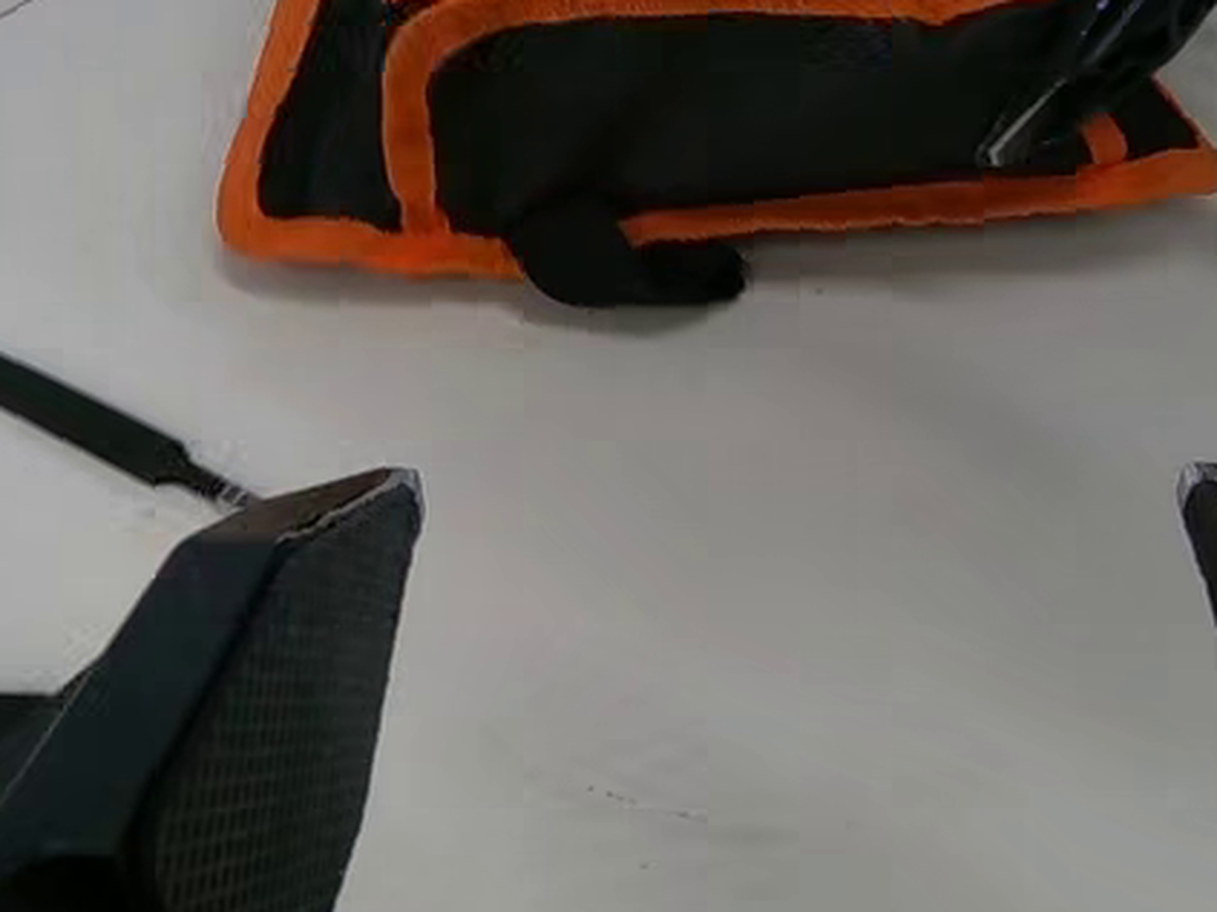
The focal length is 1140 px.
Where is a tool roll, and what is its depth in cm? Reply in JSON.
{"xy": [571, 90], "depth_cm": 21.9}
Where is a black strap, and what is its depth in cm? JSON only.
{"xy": [571, 243], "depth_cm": 22.7}
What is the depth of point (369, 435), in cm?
20.7
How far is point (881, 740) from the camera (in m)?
0.171
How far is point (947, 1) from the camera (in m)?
0.214
